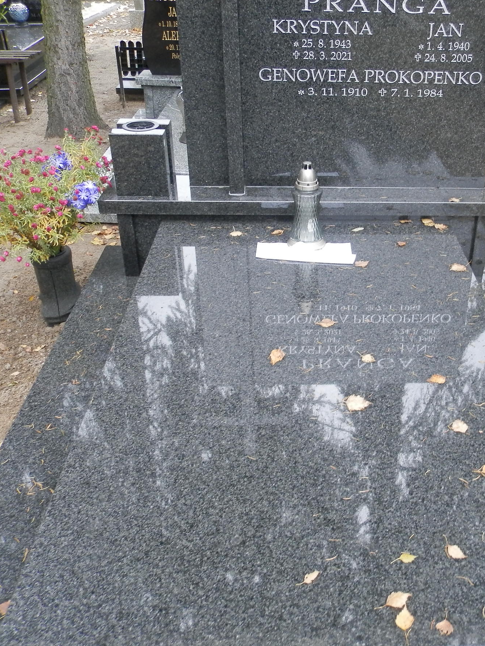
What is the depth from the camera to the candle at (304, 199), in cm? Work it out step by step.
Edge pixels: (310, 161), (301, 245)
Real size across the line of sight ≈ 29.5 cm
Size in the image = √((310 - 301)² + (245 - 161)²) = 84 px
Focal length ≈ 670 px
Depth = focal length · real size / size in the image = 670 · 29.5 / 84 = 235.3 cm
